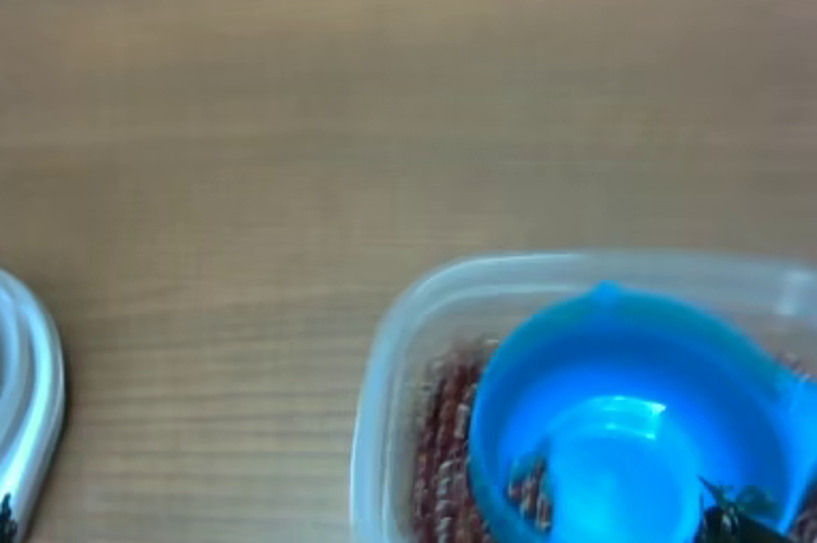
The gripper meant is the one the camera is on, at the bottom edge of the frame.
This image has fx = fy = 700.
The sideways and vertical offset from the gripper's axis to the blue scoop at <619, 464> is 0.083 metres to the right and 0.071 metres down.
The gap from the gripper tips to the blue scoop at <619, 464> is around 0.151 metres.
